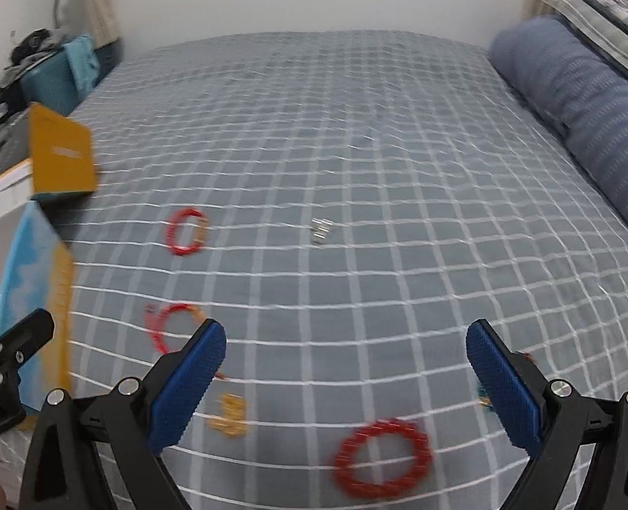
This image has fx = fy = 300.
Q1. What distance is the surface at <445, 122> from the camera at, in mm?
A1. 547

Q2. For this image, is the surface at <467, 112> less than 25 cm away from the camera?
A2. No

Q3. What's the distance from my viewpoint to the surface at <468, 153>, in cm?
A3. 47.1

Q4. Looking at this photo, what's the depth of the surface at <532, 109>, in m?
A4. 0.618

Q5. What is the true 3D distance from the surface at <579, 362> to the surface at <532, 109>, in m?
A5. 0.745

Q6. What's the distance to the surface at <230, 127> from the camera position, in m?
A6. 0.544

